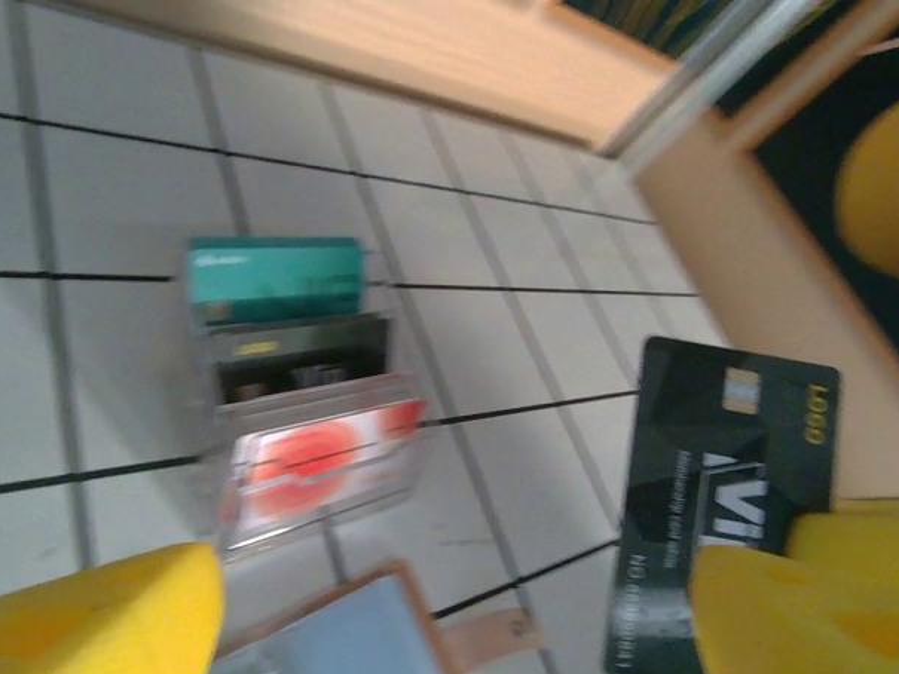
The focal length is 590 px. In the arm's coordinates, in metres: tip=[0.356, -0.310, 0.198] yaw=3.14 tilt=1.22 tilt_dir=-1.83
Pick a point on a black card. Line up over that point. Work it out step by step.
Black card: at (724, 520)
Where the gripper would land: below the picture
Offset right in the picture: about 0.080 m
Offset up in the picture: about 0.027 m
Picture right, in the arm's axes = (cos(yaw), sin(yaw)) = (cos(3.14), sin(3.14)) = (-1.000, 0.002)
Picture up, in the arm's axes = (-sin(yaw), cos(yaw)) = (-0.002, -1.000)
Move = offset right * picture right + offset up * picture up = 0.080 * (-1.000, 0.002) + 0.027 * (-0.002, -1.000) = (-0.080, -0.027) m
Goal = tip + move = (0.356, -0.310) + (-0.080, -0.027) = (0.276, -0.337) m
Distance to move = sqrt((-0.080)^2 + (-0.027)^2) = 0.084 m
Lined up before the move (within 0.02 m)? 0.084 >= 0.02, so no
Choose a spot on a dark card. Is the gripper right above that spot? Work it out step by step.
Dark card: at (303, 358)
Where the gripper would land: below the picture
Offset right in the picture: about 0.007 m
Offset up in the picture: about 0.134 m
Picture right, in the arm's axes = (cos(yaw), sin(yaw)) = (cos(3.14), sin(3.14)) = (-1.000, 0.002)
Picture up, in the arm's axes = (-sin(yaw), cos(yaw)) = (-0.002, -1.000)
Move = offset right * picture right + offset up * picture up = 0.007 * (-1.000, 0.002) + 0.134 * (-0.002, -1.000) = (-0.007, -0.134) m
Goal = tip + move = (0.356, -0.310) + (-0.007, -0.134) = (0.349, -0.444) m
Distance to move = sqrt((-0.007)^2 + (-0.134)^2) = 0.134 m
Lined up (within 0.02 m)? 0.134 >= 0.02, so no
